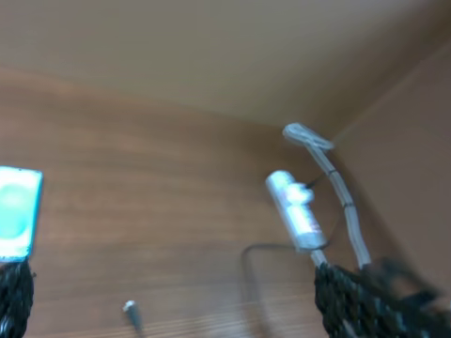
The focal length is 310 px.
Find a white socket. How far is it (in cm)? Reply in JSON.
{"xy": [295, 210], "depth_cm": 72.1}
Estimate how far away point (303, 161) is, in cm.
92.9
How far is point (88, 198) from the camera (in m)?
0.517
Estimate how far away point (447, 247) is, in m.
0.765
